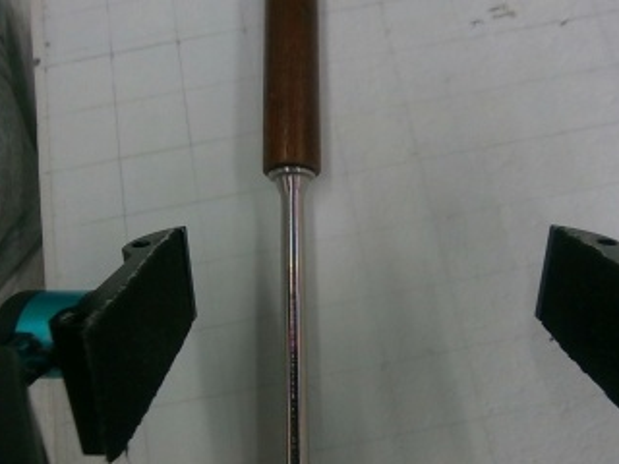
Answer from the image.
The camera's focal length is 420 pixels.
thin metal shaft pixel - (294, 290)
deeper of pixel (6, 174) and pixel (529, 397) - Pixel (6, 174)
